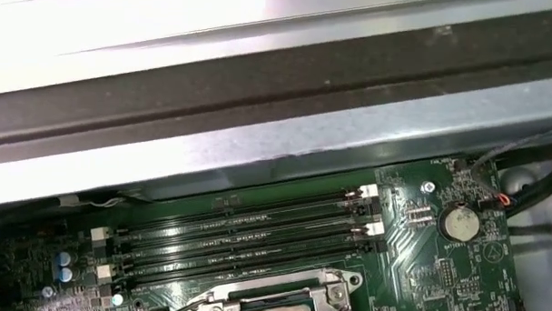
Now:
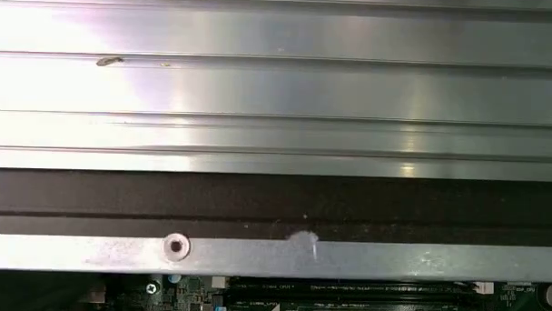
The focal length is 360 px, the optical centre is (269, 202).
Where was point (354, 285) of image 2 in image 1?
[251, 251]
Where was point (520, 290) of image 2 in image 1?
[421, 226]
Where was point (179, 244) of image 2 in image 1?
out of view
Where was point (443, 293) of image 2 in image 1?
[342, 243]
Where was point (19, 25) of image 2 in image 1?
out of view
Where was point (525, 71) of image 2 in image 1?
[400, 8]
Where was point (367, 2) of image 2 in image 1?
out of view
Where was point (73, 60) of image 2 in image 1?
out of view
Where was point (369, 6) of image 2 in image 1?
out of view
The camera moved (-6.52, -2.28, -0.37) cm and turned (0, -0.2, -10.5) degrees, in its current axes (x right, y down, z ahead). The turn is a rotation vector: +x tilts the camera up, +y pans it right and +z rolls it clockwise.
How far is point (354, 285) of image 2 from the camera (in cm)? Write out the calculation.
Match in image 1: (251, 251)
Lens distortion: small
With the camera's turn undone = (251, 251) rotated by (0, 0.2, 10.5) degrees = (244, 247)
Parallax in x = 244 − 354 = -110 px
Pixels from centre = 244 − 269 = -25 px
Depth = (focal length × move right − pixels from centre × move ahead) / parallax = (360 × (-6.52) − (-25) × (-0.37)) / (-110) = (-2347.2 − 9.25) / (-110) = -2356.45 / (-110) = 21.4 cm
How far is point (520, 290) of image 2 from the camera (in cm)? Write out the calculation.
Match in image 1: (421, 226)
Lens distortion: small
With the camera's turn undone = (421, 226) rotated by (0, 0.2, 10.5) degrees = (416, 253)
Parallax in x = 416 − 520 = -104 px
Pixels from centre = 416 − 269 = 147 px
Depth = (focal length × move right − pixels from centre × move ahead) / parallax = (360 × (-6.52) − 147 × (-0.37)) / (-104) = (-2347.2 − (-54.39)) / (-104) = -2292.81 / (-104) = 22.0 cm
